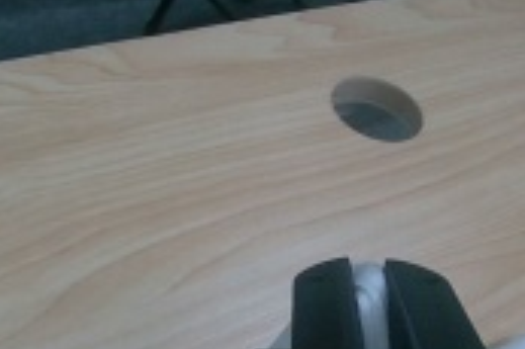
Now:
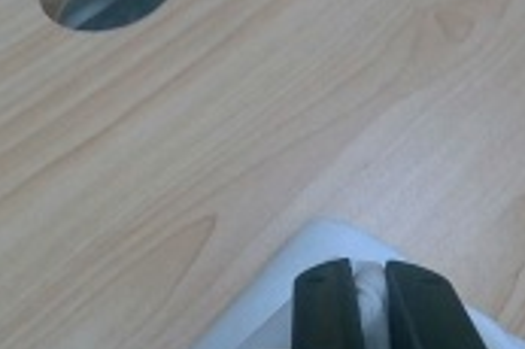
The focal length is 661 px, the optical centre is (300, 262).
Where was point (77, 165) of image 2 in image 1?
[357, 219]
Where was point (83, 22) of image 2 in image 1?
[358, 128]
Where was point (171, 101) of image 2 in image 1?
[419, 201]
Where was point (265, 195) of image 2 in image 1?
[479, 281]
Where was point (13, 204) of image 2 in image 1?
[314, 229]
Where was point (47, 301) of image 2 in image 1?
hidden
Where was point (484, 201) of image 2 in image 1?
out of view
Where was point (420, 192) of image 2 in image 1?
out of view
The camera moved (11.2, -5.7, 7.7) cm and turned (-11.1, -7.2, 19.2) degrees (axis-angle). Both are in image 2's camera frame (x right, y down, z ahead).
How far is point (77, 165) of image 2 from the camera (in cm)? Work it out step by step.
In image 1: (357, 219)
Lens distortion: small
With the camera's turn undone = (357, 219) rotated by (11.1, 7.2, -19.2) degrees = (404, 56)
Parallax in x = 404 - 77 = 327 px
Pixels from centre = 404 - 300 = 104 px
Depth = (focal length * move right - pixels from centre * move ahead) / parallax = (661 * 11.2 - 104 * 7.7) / 327 = (7403.2 - 800.8) / 327 = 6602.4 / 327 = 20.2 cm
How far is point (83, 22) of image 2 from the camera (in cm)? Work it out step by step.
In image 1: (358, 128)
Lens distortion: small
With the camera's turn undone = (358, 128) rotated by (11.1, 7.2, -19.2) degrees = (374, -41)
Parallax in x = 374 - 83 = 291 px
Pixels from centre = 374 - 300 = 74 px
Depth = (focal length * move right - pixels from centre * move ahead) / parallax = (661 * 11.2 - 74 * 7.7) / 291 = (7403.2 - 569.8) / 291 = 6833.4 / 291 = 23.5 cm
